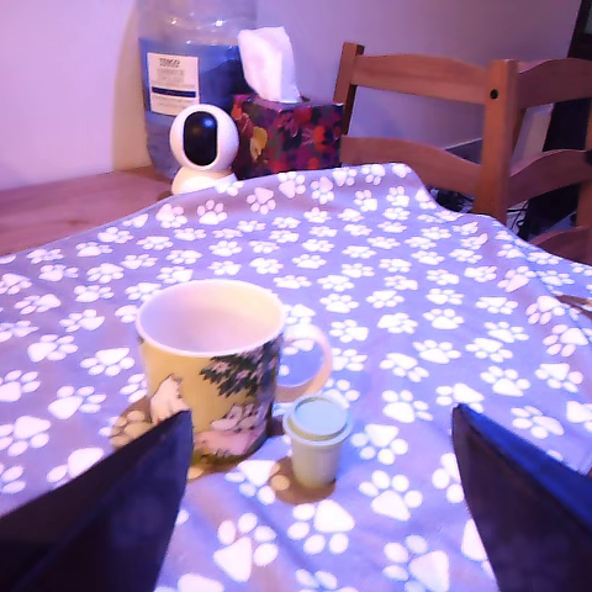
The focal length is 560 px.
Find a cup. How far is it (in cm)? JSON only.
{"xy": [212, 336], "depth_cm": 35.4}
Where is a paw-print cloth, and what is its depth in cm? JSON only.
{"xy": [443, 311], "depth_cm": 48.3}
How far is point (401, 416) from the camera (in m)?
0.354
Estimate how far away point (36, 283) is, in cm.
49.0
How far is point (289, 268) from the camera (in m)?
0.547
